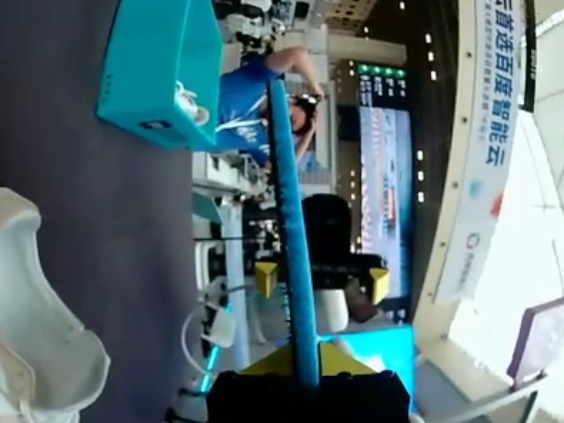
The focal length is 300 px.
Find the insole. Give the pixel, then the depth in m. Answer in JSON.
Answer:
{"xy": [290, 220], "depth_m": 0.089}

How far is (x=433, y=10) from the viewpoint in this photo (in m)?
4.836

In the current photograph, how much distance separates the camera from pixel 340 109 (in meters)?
6.818

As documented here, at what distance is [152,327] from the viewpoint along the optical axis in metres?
0.604

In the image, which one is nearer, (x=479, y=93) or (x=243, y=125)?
(x=243, y=125)

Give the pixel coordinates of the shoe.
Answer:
(6,335)

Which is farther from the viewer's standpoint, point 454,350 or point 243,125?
point 454,350

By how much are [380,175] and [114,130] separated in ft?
22.127

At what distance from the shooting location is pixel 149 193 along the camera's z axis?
64.9cm

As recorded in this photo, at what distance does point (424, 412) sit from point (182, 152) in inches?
133.41

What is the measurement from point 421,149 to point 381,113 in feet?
4.151

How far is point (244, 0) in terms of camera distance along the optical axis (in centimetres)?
427.2

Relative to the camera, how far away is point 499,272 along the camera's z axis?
4755mm

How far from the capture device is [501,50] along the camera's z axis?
4.023m

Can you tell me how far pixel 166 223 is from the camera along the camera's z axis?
766 mm

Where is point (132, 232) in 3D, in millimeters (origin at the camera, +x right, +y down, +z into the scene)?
(-302, 38, 554)

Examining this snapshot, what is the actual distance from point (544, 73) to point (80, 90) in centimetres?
661.4

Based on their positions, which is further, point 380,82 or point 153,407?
point 380,82

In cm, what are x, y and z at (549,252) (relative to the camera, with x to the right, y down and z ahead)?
(448.6, 62.9, 359.2)
